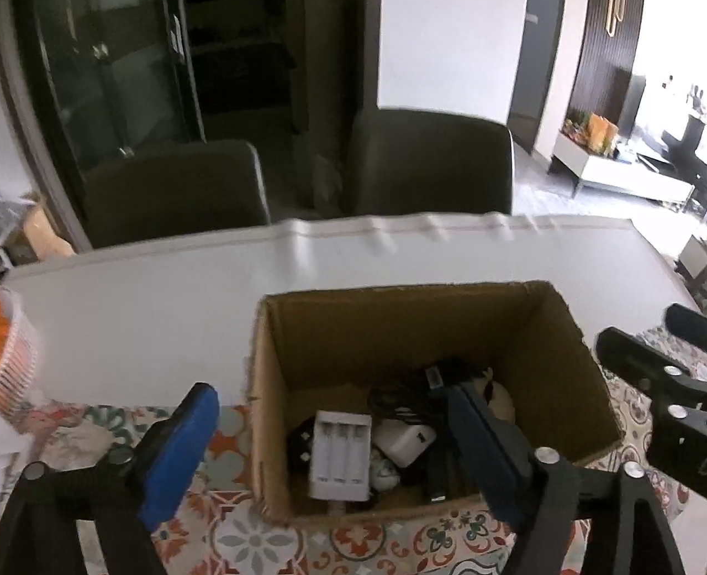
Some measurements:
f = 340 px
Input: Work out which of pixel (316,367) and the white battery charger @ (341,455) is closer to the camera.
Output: The closer one is the white battery charger @ (341,455).
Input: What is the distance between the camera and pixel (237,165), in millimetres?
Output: That's 513 millimetres.
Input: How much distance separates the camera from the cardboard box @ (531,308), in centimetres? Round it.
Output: About 27 centimetres.
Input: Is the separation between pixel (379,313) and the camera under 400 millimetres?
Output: yes
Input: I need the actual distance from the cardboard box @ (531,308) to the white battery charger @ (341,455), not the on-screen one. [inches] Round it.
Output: 8 inches
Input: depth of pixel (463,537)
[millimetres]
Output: 242 millimetres or so.
